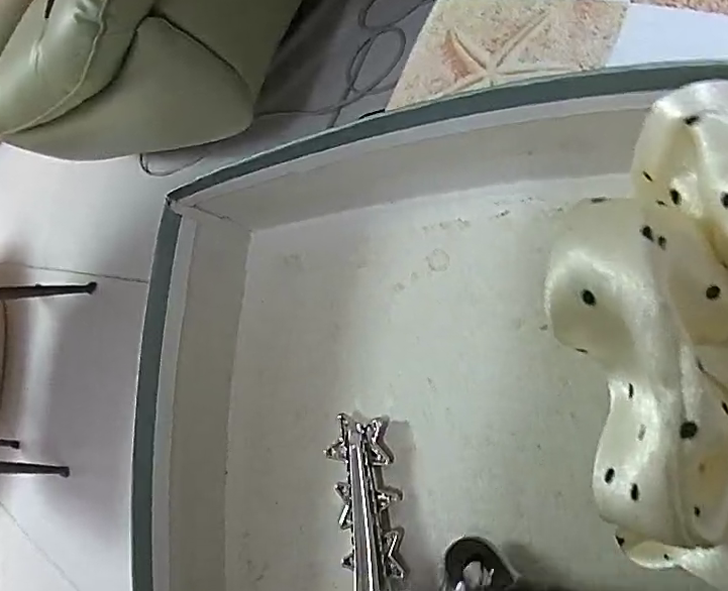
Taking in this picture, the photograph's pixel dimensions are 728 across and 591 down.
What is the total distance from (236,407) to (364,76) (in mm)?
942

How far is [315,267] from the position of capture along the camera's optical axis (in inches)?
7.26

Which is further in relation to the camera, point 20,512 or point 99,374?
point 20,512

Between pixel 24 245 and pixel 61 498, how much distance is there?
2.954 ft

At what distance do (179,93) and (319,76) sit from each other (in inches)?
13.18

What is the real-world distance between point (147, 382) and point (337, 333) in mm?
57

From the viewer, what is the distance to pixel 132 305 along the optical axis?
1317 mm

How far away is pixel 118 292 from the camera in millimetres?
1368

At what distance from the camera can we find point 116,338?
1336 millimetres

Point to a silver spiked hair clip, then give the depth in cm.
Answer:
(366,517), 14.5 cm

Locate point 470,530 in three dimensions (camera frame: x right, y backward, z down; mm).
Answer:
(24, -134, 54)

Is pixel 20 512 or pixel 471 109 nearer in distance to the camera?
pixel 471 109

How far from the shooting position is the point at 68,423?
56.14 inches

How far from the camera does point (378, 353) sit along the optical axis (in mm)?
162

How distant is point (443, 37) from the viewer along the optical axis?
0.18 m

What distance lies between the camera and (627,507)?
0.08 m

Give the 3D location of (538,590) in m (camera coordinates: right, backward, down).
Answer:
(0.034, -0.111, 0.059)

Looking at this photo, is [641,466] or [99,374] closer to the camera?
[641,466]
